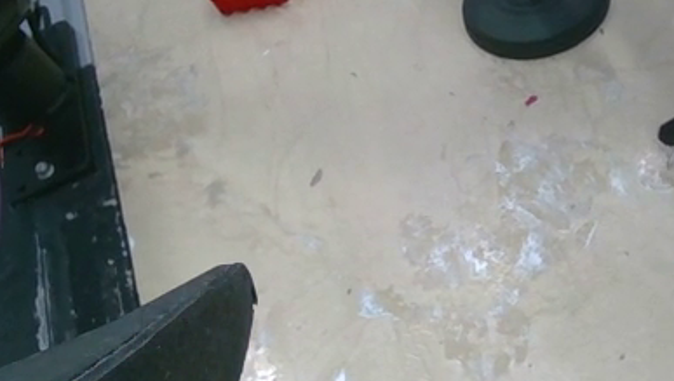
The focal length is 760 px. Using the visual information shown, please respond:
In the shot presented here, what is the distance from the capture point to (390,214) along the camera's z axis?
0.496 meters

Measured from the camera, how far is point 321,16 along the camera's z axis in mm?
635

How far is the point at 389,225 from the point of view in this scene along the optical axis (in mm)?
491

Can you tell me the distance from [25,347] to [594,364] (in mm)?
370

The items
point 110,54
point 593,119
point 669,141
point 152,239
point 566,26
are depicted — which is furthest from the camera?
point 110,54

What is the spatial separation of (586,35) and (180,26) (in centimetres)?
35.9

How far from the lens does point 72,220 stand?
1.957ft

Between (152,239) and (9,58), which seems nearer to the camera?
(152,239)

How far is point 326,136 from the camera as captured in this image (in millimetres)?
555

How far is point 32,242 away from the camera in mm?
593

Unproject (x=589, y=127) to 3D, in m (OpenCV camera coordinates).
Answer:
(0.165, -0.041, 0.475)

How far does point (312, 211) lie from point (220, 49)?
0.205m

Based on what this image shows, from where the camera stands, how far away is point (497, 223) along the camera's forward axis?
0.460 meters

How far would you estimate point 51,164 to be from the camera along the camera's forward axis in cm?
62.5

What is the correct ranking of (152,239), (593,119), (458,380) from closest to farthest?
(458,380) < (593,119) < (152,239)

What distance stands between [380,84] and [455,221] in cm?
14.2

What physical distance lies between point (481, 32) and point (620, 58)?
102mm

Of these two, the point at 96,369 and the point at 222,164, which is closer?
the point at 96,369

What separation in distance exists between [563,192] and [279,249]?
19.0 cm

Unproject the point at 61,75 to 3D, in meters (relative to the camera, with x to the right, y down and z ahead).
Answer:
(-0.222, -0.095, 0.666)

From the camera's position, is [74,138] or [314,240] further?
[74,138]

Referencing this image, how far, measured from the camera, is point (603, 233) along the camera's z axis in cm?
43.0

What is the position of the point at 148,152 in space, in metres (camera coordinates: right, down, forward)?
(-0.141, -0.030, 0.616)
